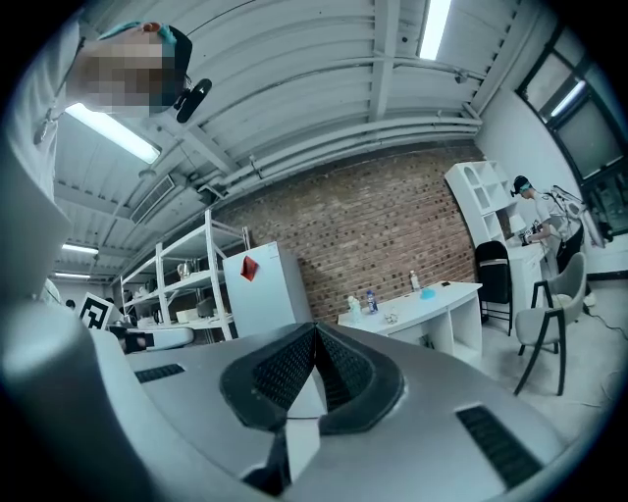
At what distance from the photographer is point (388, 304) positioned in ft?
4.227

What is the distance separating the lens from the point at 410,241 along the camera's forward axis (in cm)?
143.1

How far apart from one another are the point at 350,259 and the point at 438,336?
1167 millimetres

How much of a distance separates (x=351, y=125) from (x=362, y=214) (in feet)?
4.190

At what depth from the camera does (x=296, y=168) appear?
163.8 centimetres

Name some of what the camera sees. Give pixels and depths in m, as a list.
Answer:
- desk (422, 305): 0.947 m

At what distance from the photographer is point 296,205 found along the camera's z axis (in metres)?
1.753

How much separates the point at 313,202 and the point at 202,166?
5.348ft

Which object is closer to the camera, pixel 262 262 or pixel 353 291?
pixel 262 262

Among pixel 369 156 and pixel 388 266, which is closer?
pixel 388 266

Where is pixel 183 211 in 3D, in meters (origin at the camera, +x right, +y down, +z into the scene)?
(-1.973, -0.591, 1.773)

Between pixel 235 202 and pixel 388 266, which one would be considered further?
pixel 235 202

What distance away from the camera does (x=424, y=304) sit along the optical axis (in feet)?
3.098

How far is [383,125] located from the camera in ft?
4.053

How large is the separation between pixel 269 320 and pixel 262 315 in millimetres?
64

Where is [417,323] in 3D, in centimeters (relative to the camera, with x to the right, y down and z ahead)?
(72.7, 50.9, 84.3)

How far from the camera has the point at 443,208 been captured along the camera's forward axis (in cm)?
138.8

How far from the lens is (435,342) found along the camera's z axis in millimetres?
1045
